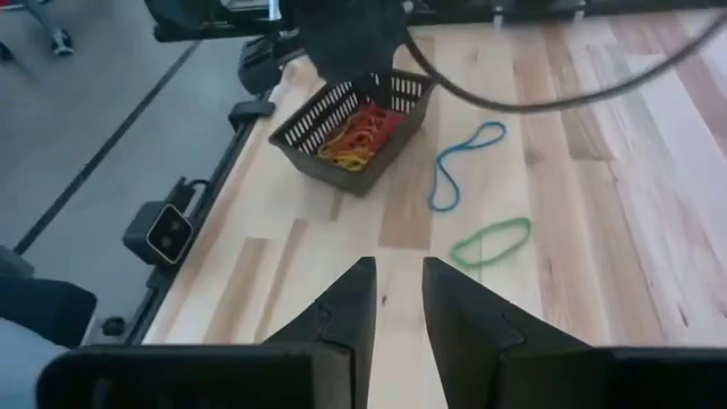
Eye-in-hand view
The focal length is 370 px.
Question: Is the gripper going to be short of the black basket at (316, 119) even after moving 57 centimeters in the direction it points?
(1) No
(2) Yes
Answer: 1

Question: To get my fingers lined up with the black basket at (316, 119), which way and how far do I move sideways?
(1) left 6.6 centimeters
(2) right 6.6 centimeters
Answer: 1

